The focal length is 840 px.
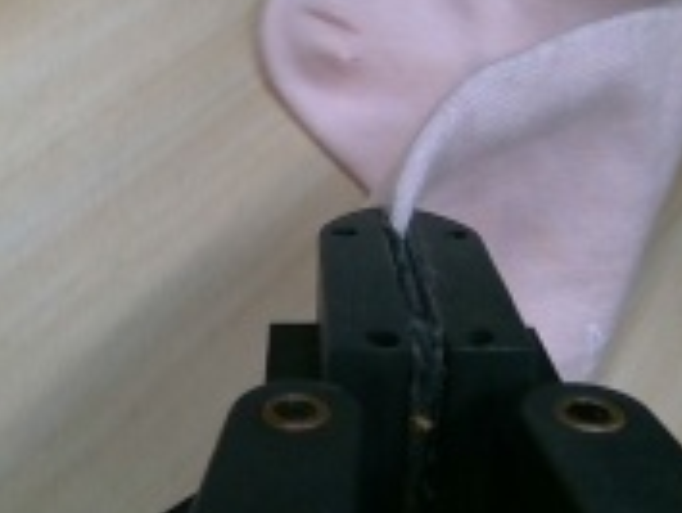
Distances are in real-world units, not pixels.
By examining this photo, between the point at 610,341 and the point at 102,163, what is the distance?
117 millimetres

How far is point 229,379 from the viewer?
0.16 metres

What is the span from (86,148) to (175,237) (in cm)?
2.6

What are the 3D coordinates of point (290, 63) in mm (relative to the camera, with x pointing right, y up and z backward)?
(-12, 45, -192)

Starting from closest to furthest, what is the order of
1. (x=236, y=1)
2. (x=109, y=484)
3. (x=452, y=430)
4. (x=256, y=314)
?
(x=452, y=430), (x=109, y=484), (x=256, y=314), (x=236, y=1)

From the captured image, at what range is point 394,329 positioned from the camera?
3.12 inches

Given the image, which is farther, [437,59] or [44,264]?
[437,59]

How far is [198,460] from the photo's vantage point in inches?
5.85

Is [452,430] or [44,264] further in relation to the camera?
[44,264]

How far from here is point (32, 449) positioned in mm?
140

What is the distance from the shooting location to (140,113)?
0.17 m

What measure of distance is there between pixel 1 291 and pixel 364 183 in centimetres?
7.9

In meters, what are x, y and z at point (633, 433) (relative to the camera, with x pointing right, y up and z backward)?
(0.023, -0.014, -0.066)

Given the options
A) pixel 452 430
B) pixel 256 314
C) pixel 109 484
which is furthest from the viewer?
pixel 256 314

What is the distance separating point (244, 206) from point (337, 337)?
0.328 feet

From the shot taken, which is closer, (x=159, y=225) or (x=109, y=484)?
(x=109, y=484)

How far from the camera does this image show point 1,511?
13.5 cm

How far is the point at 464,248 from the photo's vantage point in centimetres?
9.2

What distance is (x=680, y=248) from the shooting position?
208 millimetres

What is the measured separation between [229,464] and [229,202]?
0.12m

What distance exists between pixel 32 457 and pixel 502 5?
160 mm

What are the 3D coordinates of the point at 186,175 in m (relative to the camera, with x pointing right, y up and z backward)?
(-0.032, 0.017, -0.173)

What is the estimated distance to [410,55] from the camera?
0.20 meters
